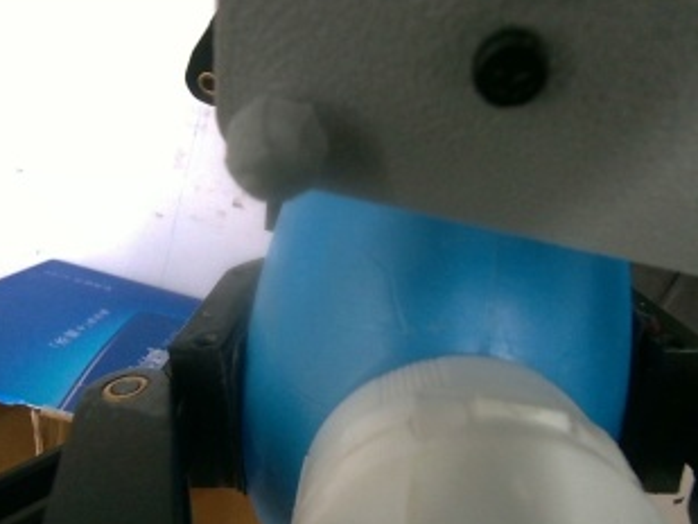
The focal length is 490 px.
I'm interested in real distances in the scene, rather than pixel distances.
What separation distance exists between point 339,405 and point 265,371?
0.055 ft

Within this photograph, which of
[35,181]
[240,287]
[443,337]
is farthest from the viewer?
[35,181]

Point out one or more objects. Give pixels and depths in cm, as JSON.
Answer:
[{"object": "white cap", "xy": [461, 448], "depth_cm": 4.9}]

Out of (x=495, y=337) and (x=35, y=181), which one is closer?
(x=495, y=337)

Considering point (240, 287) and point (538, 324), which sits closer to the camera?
point (538, 324)

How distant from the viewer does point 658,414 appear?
0.07 meters

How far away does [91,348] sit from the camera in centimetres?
27.3

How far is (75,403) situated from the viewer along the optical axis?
22.7 centimetres

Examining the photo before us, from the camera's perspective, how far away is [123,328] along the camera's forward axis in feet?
0.99

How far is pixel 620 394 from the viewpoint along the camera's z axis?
7.3 cm

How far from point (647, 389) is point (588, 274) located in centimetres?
2.1

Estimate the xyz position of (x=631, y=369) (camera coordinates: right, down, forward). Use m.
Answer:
(0.045, 0.017, 0.076)

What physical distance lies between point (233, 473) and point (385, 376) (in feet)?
0.11

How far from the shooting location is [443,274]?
6.7cm

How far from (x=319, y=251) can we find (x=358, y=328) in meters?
0.01

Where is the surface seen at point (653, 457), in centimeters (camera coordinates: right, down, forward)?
(4.8, 3.1, 7.5)

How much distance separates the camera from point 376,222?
0.07 metres

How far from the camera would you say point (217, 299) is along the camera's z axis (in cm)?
9.0
